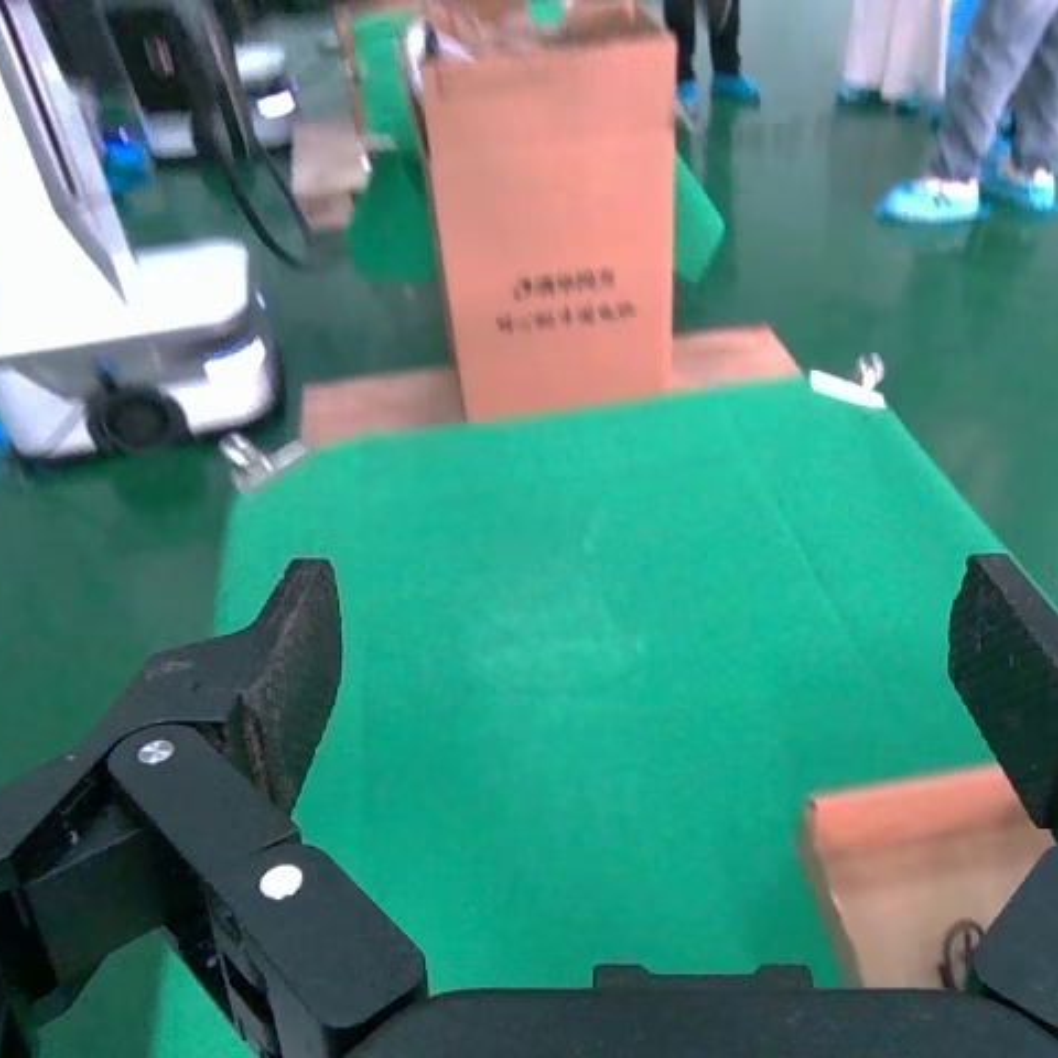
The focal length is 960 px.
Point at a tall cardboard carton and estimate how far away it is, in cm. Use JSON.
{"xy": [547, 120], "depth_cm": 148.6}
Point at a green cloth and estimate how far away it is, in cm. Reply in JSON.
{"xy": [644, 578], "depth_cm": 72.7}
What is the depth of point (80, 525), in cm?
188.1
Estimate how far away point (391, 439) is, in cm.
89.0
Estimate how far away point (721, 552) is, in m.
0.747
